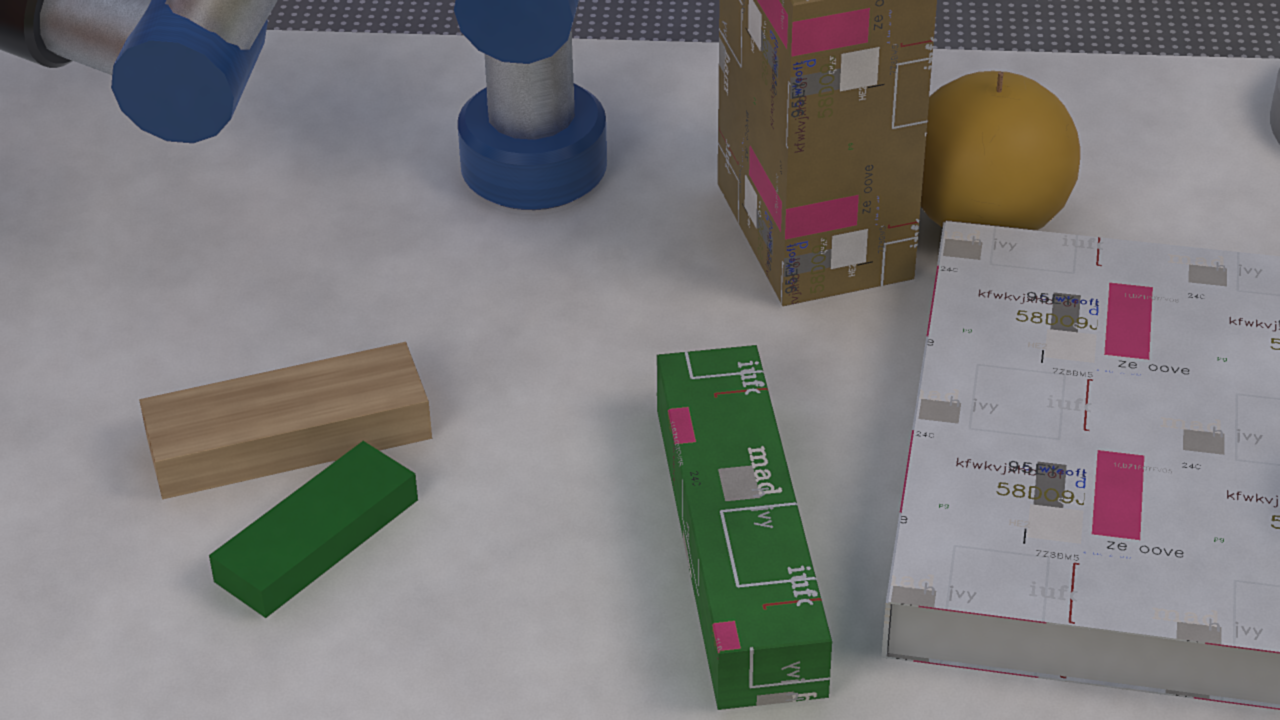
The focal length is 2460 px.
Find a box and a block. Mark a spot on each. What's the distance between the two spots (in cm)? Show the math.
Box: at (742, 530), depth ≈ 100.4 cm
Block: at (313, 528), depth ≈ 103.4 cm
Difference in the image plane ≈ 17.9 cm
Depth difference = 103.4 - 100.4 = 3.0 cm
Distance = √(difference in the image plane² + depth difference²) = √(17.9² + 3.0²) = 18.1 cm
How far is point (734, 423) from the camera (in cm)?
105.2
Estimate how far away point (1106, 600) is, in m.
0.975
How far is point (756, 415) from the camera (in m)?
1.055
